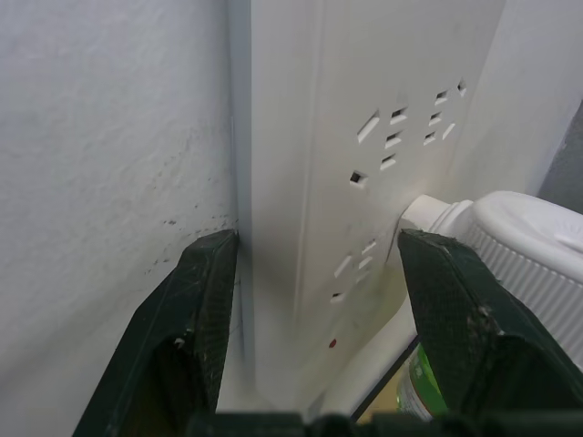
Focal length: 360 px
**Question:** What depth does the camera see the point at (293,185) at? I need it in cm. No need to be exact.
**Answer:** 8 centimetres

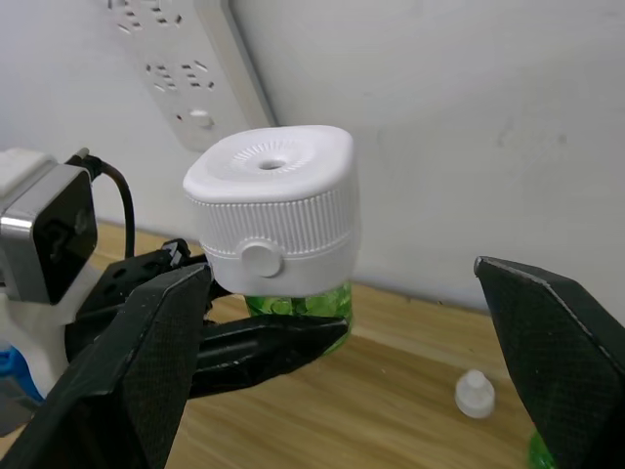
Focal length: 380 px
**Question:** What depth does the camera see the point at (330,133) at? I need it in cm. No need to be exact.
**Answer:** 13 centimetres

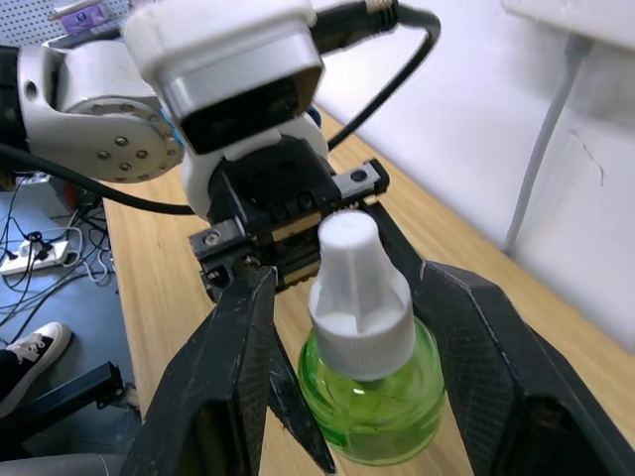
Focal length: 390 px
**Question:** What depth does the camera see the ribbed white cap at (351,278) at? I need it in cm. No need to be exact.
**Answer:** 9 centimetres

